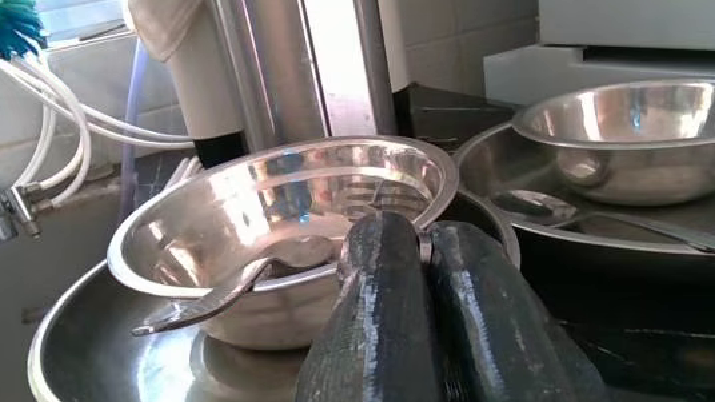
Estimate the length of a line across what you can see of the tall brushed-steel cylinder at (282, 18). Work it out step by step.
True size ≈ 10.2 cm
Opposite edges: (218, 28), (375, 4)
Size in pixels = √((375 - 218)² + (28 - 4)²) = 159 px
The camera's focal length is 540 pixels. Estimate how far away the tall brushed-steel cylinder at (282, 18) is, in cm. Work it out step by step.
Distance = focal length × true size / size in pixels = 540 × 10.2 / 159 = 34.6 cm
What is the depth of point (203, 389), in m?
0.195
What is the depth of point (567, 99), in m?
0.305
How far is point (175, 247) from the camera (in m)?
0.234
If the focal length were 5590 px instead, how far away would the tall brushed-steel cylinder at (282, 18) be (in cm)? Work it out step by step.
Distance = focal length × true size / size in pixels = 5590 × 10.2 / 159 = 358.6 cm
